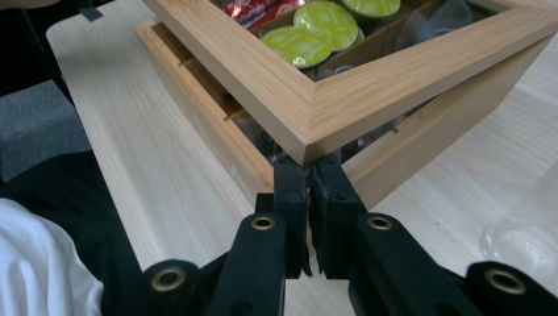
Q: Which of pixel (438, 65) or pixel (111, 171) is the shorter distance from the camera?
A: pixel (438, 65)
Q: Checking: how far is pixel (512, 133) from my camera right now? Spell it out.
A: two hundred forty millimetres
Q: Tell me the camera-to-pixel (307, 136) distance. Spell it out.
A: ninety-four millimetres
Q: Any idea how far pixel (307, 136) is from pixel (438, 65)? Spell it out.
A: ninety millimetres
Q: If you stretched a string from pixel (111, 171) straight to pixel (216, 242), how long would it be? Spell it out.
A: one hundred twenty-two millimetres
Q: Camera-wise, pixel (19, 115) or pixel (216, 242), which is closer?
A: pixel (216, 242)
